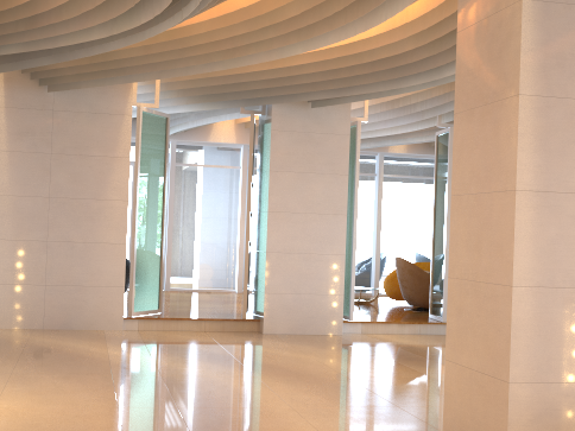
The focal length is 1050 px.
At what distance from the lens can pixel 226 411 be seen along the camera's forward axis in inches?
357

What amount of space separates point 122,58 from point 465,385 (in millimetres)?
8169

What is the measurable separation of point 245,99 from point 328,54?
306cm

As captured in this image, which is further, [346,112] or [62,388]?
[346,112]

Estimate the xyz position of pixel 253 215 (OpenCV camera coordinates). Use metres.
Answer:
(-0.75, 0.00, 23.91)

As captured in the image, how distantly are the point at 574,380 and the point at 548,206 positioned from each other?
1.16 meters

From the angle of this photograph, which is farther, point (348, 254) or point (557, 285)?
point (348, 254)

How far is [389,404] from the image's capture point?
9.69 metres

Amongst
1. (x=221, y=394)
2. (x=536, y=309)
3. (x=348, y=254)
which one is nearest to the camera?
(x=536, y=309)

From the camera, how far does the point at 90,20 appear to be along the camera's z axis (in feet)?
35.9

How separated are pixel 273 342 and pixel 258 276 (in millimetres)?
2040

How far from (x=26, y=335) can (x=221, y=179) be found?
373 inches

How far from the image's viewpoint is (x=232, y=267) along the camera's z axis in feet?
78.1

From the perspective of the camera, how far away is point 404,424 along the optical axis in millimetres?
8659

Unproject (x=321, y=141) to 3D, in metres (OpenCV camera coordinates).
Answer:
(0.53, -1.14, 16.34)

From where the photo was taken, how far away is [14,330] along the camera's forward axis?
1549cm

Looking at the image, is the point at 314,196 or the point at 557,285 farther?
the point at 314,196

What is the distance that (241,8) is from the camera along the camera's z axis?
1154 cm

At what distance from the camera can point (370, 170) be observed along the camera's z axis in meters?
24.4

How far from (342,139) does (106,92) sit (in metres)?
3.65

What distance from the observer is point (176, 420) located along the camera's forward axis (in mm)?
8555

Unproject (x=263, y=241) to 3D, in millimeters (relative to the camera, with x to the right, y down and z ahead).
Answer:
(-373, 408, 16491)

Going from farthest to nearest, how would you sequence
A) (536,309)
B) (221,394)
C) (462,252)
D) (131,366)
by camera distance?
(131,366), (221,394), (462,252), (536,309)
